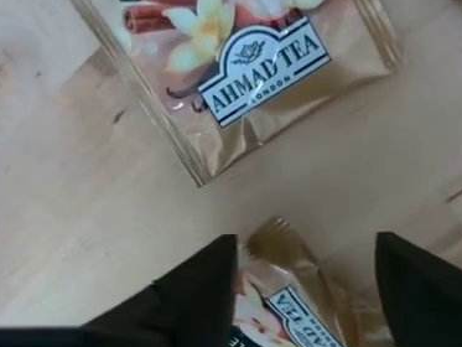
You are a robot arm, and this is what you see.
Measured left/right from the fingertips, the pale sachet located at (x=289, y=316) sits 0.5 centimetres left.
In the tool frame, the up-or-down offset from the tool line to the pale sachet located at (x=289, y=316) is 2.0 centimetres down.
